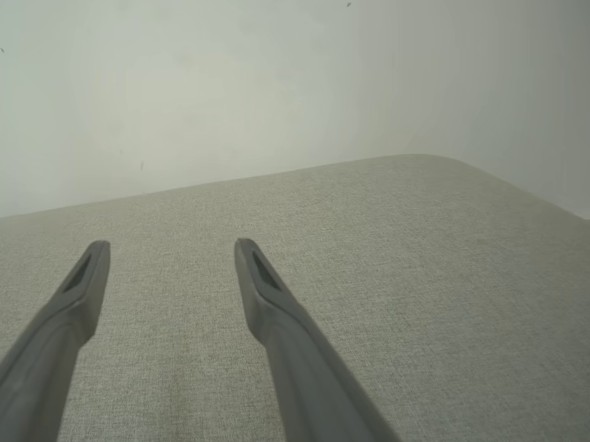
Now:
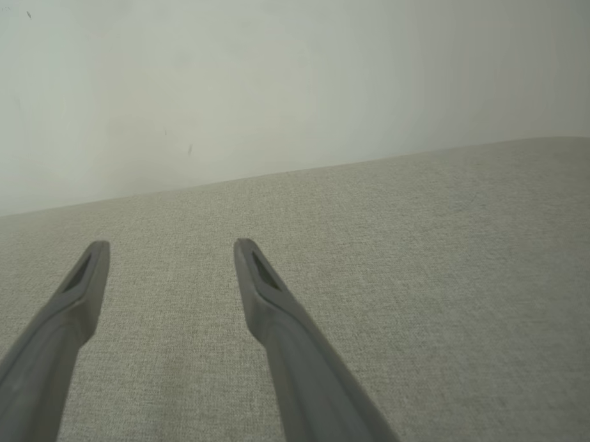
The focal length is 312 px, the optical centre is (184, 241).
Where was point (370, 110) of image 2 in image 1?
[280, 135]
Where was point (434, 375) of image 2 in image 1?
hidden
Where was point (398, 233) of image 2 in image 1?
[273, 218]
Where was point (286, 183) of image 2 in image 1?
[210, 189]
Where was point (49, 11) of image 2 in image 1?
[20, 49]
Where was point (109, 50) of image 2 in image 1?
[71, 83]
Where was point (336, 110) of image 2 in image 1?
[255, 134]
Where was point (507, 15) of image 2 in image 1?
[373, 65]
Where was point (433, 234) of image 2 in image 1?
[293, 217]
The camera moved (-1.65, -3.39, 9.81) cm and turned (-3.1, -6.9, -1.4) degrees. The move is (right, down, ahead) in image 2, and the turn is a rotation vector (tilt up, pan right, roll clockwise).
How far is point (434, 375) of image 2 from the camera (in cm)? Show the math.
Match in image 1: hidden, so can't triangulate
Depth by eye ≈ 13.6 cm
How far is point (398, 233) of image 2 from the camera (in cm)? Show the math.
Match in image 1: (273, 218)
Lens distortion: small
Corrected for the turn = (273, 218) rotated by (3.1, 6.9, 1.4) degrees = (317, 202)
Disparity in x = 317 − 398 = -81 px
Pixels from centre = 317 − 184 = 133 px
Depth = (focal length × move right − pixels from centre × move ahead) ÷ disparity = (312 × (-1.65) − 133 × 9.81) ÷ (-81) = (-514.8 − 1304.73) ÷ (-81) = -1819.53 ÷ (-81) = 22.5 cm
